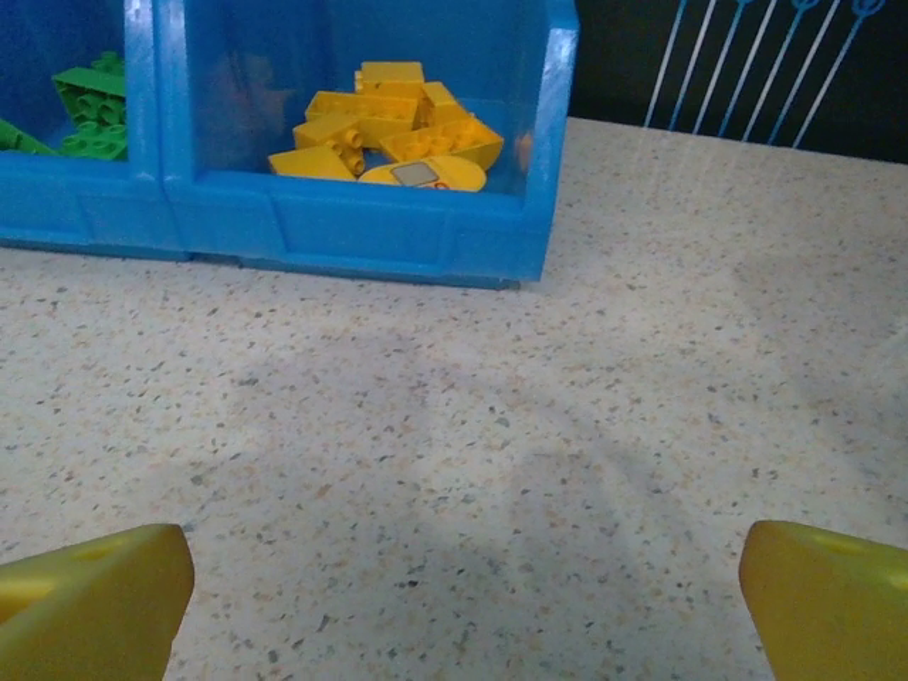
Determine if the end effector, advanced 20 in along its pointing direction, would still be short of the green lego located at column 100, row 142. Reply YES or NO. NO
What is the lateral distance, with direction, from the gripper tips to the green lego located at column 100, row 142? left by 19.0 cm
